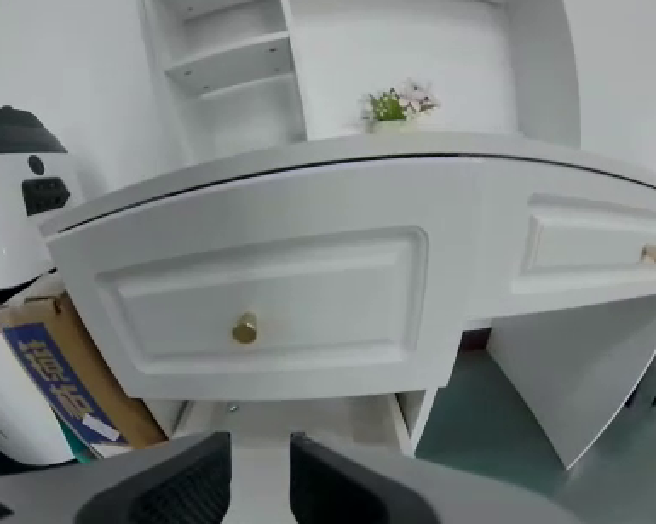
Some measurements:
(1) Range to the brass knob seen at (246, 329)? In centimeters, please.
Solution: 18.0 cm.
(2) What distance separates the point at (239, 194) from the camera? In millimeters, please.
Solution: 170 mm.
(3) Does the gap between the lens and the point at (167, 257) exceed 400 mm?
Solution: No.
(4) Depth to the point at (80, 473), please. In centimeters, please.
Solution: 3.5 cm.
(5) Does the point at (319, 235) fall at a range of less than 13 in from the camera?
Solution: Yes.
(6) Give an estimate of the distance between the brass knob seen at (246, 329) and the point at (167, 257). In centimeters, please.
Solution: 8.5 cm.
